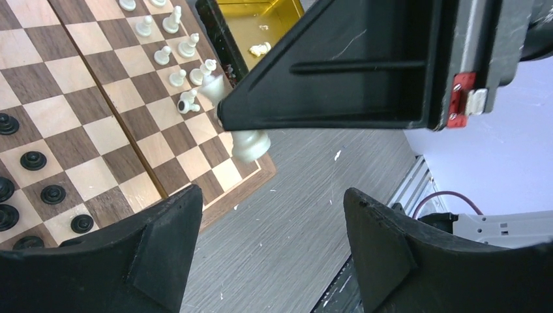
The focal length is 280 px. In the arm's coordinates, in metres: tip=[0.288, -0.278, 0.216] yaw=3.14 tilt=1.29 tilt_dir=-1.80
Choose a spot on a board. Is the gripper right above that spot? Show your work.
Board: pixel (70, 130)
Where the gripper would land: (165, 222)
Offset right in the image: about -0.092 m
Offset up in the image: about 0.072 m
Image right, in the arm's axes = (cos(yaw), sin(yaw)) = (cos(3.14), sin(3.14)) = (-1.000, 0.002)
Image up, in the arm's axes = (-sin(yaw), cos(yaw)) = (-0.002, -1.000)
Move = offset right * image right + offset up * image up = -0.092 * (-1.000, 0.002) + 0.072 * (-0.002, -1.000) = (0.092, -0.072) m
Goal = tip + move = (0.288, -0.278) + (0.092, -0.072) = (0.380, -0.350) m
Length of the move = sqrt(0.092^2 + (-0.072)^2) = 0.117 m
Lined up (within 0.02 m)? 0.117 >= 0.02, so no
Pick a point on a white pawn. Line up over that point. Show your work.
White pawn: pixel (162, 53)
Where the gripper would land: (165, 222)
Offset right in the image: about -0.032 m
Offset up in the image: about 0.171 m
Image right, in the arm's axes = (cos(yaw), sin(yaw)) = (cos(3.14), sin(3.14)) = (-1.000, 0.002)
Image up, in the arm's axes = (-sin(yaw), cos(yaw)) = (-0.002, -1.000)
Move = offset right * image right + offset up * image up = -0.032 * (-1.000, 0.002) + 0.171 * (-0.002, -1.000) = (0.032, -0.171) m
Goal = tip + move = (0.288, -0.278) + (0.032, -0.171) = (0.320, -0.449) m
Length of the move = sqrt(0.032^2 + (-0.171)^2) = 0.174 m
Lined up already (within 0.02 m)? 0.174 >= 0.02, so no
